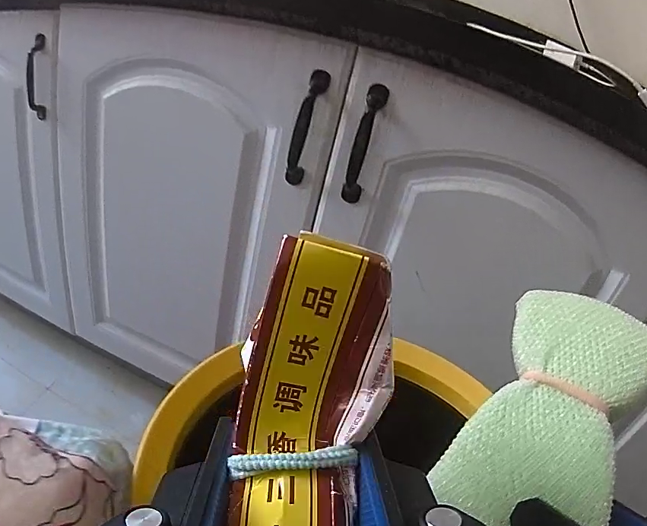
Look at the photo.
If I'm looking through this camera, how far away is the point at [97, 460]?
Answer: approximately 196 millimetres
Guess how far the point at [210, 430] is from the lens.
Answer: approximately 292 millimetres
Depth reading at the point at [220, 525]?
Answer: approximately 78 millimetres
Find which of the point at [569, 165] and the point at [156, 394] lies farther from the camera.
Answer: the point at [156, 394]
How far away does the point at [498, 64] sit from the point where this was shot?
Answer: approximately 368 millimetres
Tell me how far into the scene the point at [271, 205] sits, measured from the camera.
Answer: approximately 535 millimetres
